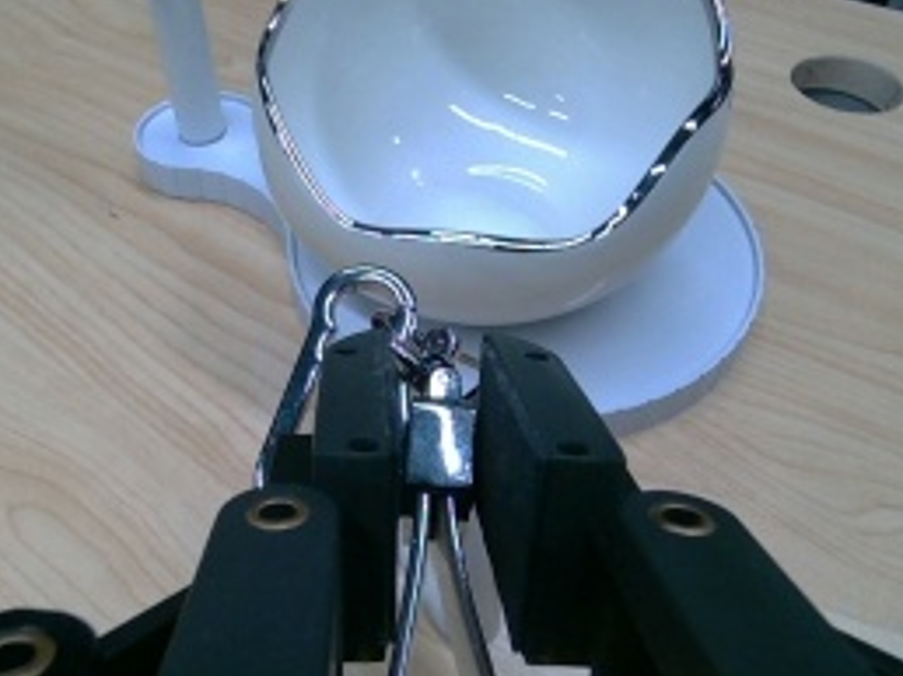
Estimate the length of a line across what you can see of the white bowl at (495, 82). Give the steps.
Actual size ≈ 12.3 cm
Opposite edges: (257, 138), (722, 138)
Apparent size = 722 - 257 = 465 px
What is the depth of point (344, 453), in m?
0.081
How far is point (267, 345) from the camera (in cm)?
26.5
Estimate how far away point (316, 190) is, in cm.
20.0
